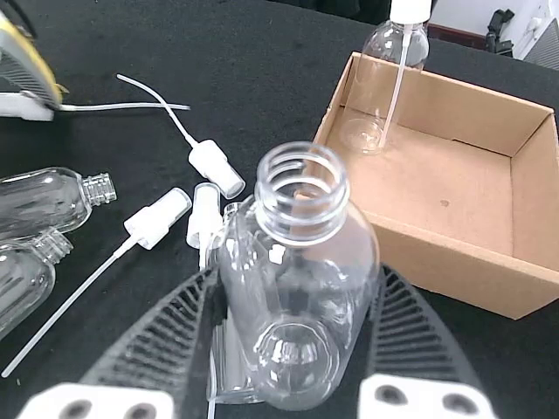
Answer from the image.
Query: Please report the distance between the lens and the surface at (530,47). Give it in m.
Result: Its depth is about 1.137 m.
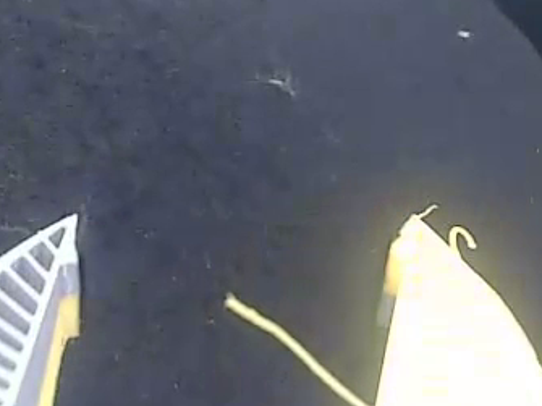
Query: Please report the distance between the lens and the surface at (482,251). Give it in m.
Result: Its depth is about 0.324 m.
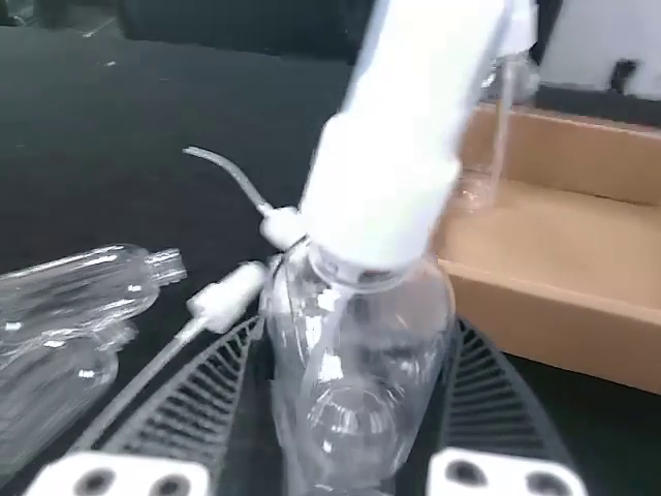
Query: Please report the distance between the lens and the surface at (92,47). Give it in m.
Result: Its depth is about 0.476 m.
